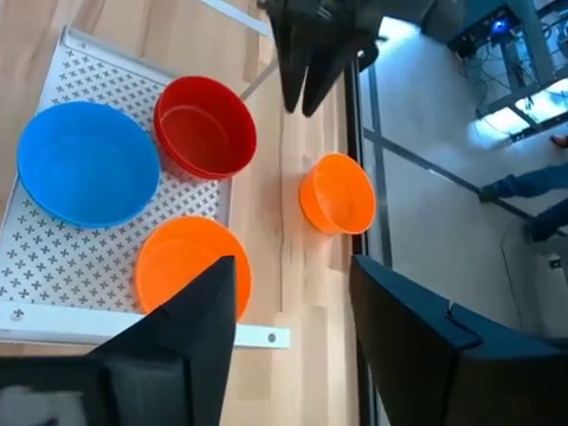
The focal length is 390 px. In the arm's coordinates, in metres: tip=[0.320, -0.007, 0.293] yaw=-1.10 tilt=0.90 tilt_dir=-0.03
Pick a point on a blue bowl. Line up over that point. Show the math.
Blue bowl: at (86, 152)
Spot straight below the gripper: (101, 343)
Error right in the picture ≈ -0.045 m
Error up in the picture ≈ 0.179 m
Picture right, in the arm's axes = (cos(yaw), sin(yaw)) = (cos(-1.10), sin(-1.10)) = (0.454, -0.891)
Picture up, in the arm's axes = (-sin(yaw), cos(yaw)) = (0.891, 0.454)
Move = error right × picture right + error up × picture up = -0.045 × (0.454, -0.891) + 0.179 × (0.891, 0.454) = (0.139, 0.121) m
Target = tip + move = (0.320, -0.007) + (0.139, 0.121) = (0.459, 0.114) m
Length of the move = √(0.139² + 0.121²) = 0.184 m
Lined up to begin with (within 0.02 m)? 0.184 ≥ 0.02, so no
